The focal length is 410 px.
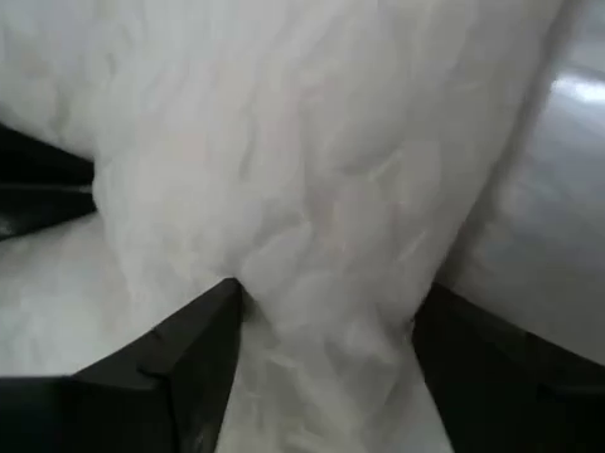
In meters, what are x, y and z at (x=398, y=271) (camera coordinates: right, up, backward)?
(0.023, -0.011, -0.096)

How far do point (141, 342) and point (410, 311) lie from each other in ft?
0.20

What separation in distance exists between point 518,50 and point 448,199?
33 mm

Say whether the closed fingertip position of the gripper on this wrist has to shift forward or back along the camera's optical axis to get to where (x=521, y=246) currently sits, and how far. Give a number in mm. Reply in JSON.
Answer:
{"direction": "back", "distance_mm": 23}

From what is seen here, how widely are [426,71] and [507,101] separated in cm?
1.8

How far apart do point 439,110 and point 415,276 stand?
0.125 feet

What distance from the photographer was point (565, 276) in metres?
0.08

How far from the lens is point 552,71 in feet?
0.27

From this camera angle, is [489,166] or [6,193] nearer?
[489,166]

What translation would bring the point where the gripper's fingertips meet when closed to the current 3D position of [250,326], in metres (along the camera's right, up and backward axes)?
(-0.022, -0.009, -0.004)

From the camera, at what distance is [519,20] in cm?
8.3

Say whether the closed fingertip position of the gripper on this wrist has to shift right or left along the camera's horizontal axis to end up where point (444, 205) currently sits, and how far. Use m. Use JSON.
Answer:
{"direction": "right", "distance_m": 0.024}

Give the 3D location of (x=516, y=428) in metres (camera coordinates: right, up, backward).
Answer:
(0.033, -0.031, -0.063)

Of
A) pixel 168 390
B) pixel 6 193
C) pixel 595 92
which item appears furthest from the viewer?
pixel 6 193

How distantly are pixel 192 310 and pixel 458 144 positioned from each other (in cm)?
6.7

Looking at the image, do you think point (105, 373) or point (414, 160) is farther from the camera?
point (414, 160)

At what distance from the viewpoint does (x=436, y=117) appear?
0.09m

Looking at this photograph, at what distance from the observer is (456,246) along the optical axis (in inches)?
3.66

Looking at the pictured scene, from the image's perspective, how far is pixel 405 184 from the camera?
0.09m

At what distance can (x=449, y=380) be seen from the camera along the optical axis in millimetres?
83

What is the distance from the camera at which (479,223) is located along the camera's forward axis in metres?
0.09

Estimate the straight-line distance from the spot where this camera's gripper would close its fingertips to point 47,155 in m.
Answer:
0.13

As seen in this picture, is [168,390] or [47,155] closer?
[168,390]

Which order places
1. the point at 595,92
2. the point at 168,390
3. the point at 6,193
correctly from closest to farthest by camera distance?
the point at 168,390
the point at 595,92
the point at 6,193

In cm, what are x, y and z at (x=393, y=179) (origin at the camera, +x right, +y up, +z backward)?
(2.1, 1.1, -9.5)

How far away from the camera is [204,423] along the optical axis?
0.07 metres
